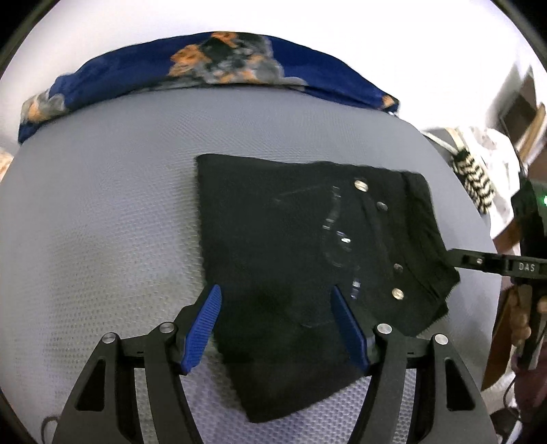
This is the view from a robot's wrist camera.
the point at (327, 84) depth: 38.5cm.
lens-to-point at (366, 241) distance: 18.0cm.
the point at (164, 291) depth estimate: 15.3cm.
